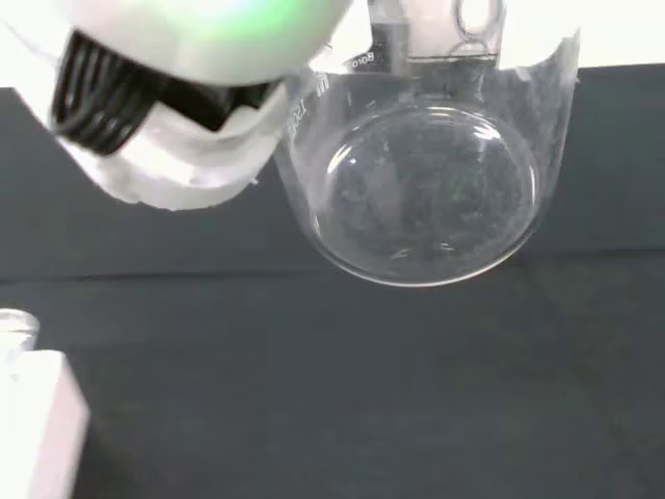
Find the distance between the surface at (397, 298) and the surface at (569, 368). Give it in inches. No need to be exact.
5 in
What's the camera's distance to the surface at (379, 346)? Give it in inches. No need to be exact.
15 in
From where the camera sits, does the surface at (341, 300) lie nearer than the surface at (392, 419)? Write 1 for yes and 0 for no.
0
I'm wondering how far the surface at (379, 346) is from the surface at (341, 300). Give it in inches. No need to be exact.
2 in
